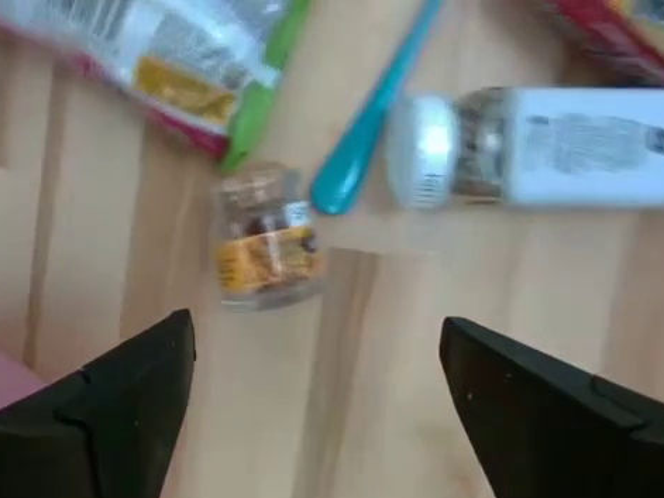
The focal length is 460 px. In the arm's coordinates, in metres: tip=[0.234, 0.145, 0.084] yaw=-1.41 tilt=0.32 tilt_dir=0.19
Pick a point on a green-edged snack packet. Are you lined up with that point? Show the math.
Green-edged snack packet: at (144, 64)
Where the gripper would land: (306, 294)
Gap right in the image ≈ -0.060 m
Gap up in the image ≈ 0.087 m
Image right, in the arm's axes = (cos(yaw), sin(yaw)) = (cos(-1.41), sin(-1.41)) = (0.160, -0.987)
Image up, in the arm's axes = (-sin(yaw), cos(yaw)) = (0.987, 0.160)
Move = gap right · image right + gap up · image up = -0.060 · (0.160, -0.987) + 0.087 · (0.987, 0.160) = (0.076, 0.073) m
New position = tip + move = (0.234, 0.145) + (0.076, 0.073) = (0.310, 0.218) m
Distance to move = √(0.076² + 0.073²) = 0.105 m
Lined up (within 0.02 m)? 0.105 ≥ 0.02, so no
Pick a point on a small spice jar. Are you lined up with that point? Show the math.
Small spice jar: at (267, 251)
Where the gripper would land: (306, 294)
Gap right in the image ≈ -0.015 m
Gap up in the image ≈ 0.018 m
Image right, in the arm's axes = (cos(yaw), sin(yaw)) = (cos(-1.41), sin(-1.41)) = (0.160, -0.987)
Image up, in the arm's axes = (-sin(yaw), cos(yaw)) = (0.987, 0.160)
Move = gap right · image right + gap up · image up = -0.015 · (0.160, -0.987) + 0.018 · (0.987, 0.160) = (0.015, 0.018) m
New position = tip + move = (0.234, 0.145) + (0.015, 0.018) = (0.249, 0.163) m
Distance to move = √(0.015² + 0.018²) = 0.023 m
Lined up (within 0.02 m)? 0.023 ≥ 0.02, so no
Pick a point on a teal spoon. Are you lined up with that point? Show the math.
Teal spoon: at (370, 110)
Where the gripper would land: (306, 294)
Gap right in the image ≈ 0.029 m
Gap up in the image ≈ 0.078 m
Image right, in the arm's axes = (cos(yaw), sin(yaw)) = (cos(-1.41), sin(-1.41)) = (0.160, -0.987)
Image up, in the arm's axes = (-sin(yaw), cos(yaw)) = (0.987, 0.160)
Move = gap right · image right + gap up · image up = 0.029 · (0.160, -0.987) + 0.078 · (0.987, 0.160) = (0.082, -0.016) m
New position = tip + move = (0.234, 0.145) + (0.082, -0.016) = (0.316, 0.129) m
Distance to move = √(0.082² + (-0.016)²) = 0.084 m
Lined up (within 0.02 m)? 0.084 ≥ 0.02, so no
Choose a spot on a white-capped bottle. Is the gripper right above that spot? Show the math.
White-capped bottle: at (560, 147)
Where the gripper would land: (306, 294)
Gap right in the image ≈ 0.088 m
Gap up in the image ≈ 0.055 m
Image right, in the arm's axes = (cos(yaw), sin(yaw)) = (cos(-1.41), sin(-1.41)) = (0.160, -0.987)
Image up, in the arm's axes = (-sin(yaw), cos(yaw)) = (0.987, 0.160)
Move = gap right · image right + gap up · image up = 0.088 · (0.160, -0.987) + 0.055 · (0.987, 0.160) = (0.068, -0.078) m
New position = tip + move = (0.234, 0.145) + (0.068, -0.078) = (0.302, 0.067) m
Distance to move = √(0.068² + (-0.078)²) = 0.103 m
Lined up (within 0.02 m)? 0.103 ≥ 0.02, so no
